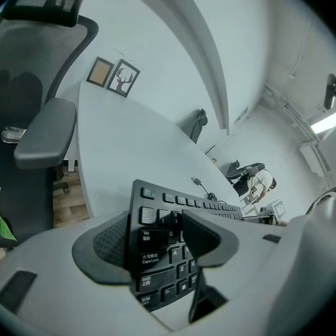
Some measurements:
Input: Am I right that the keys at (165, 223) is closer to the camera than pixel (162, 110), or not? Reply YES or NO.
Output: YES
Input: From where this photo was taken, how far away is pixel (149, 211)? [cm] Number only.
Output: 10.3
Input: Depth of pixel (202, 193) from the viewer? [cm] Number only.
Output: 29.0
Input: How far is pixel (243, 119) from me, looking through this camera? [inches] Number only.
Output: 90.9
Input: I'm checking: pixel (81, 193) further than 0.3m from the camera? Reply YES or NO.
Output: YES
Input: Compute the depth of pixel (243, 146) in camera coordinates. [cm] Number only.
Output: 251.7
